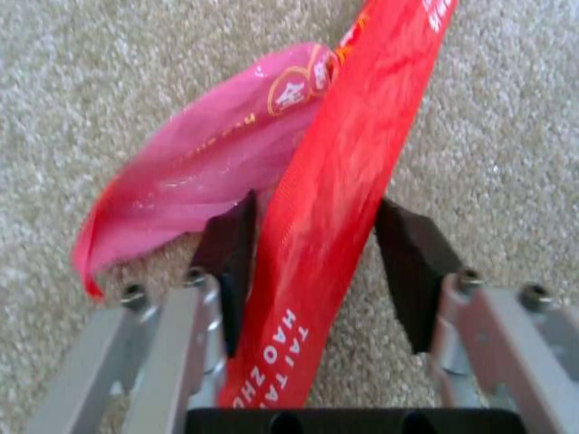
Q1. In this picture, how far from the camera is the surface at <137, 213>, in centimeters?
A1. 12.7 cm

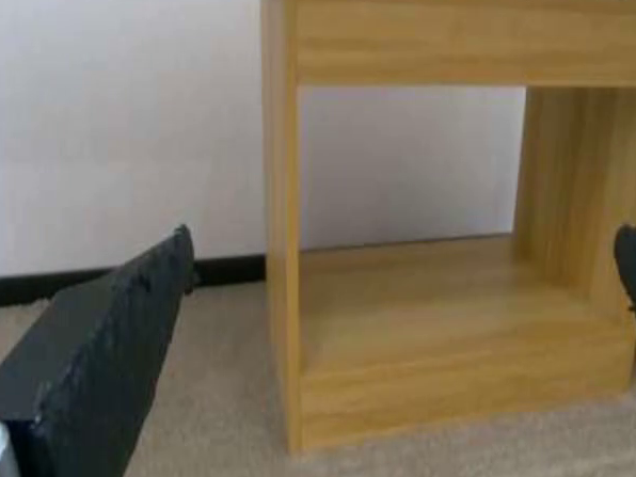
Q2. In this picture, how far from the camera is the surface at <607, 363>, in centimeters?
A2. 78.6 cm

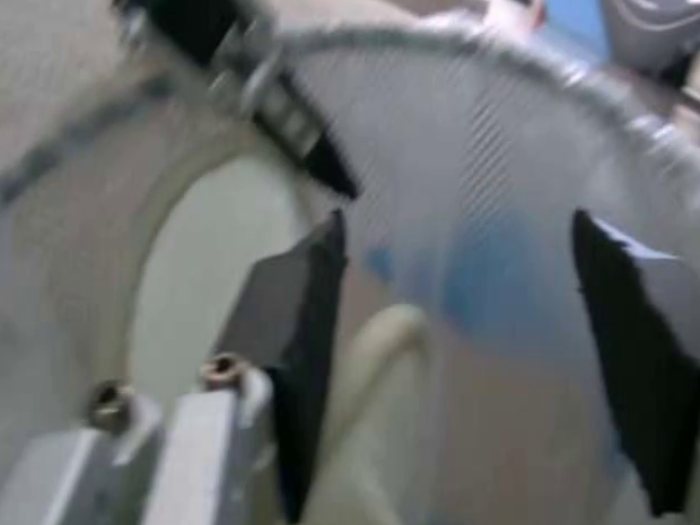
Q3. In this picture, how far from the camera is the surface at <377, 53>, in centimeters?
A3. 25.2 cm

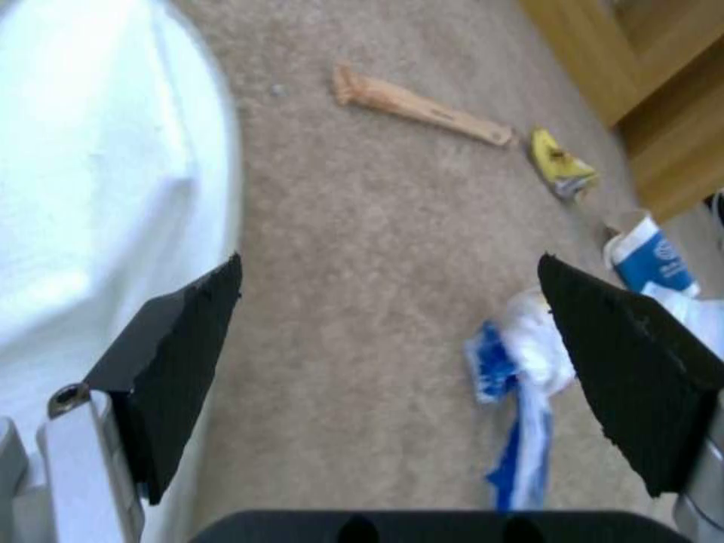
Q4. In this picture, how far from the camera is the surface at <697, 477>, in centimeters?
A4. 7.2 cm

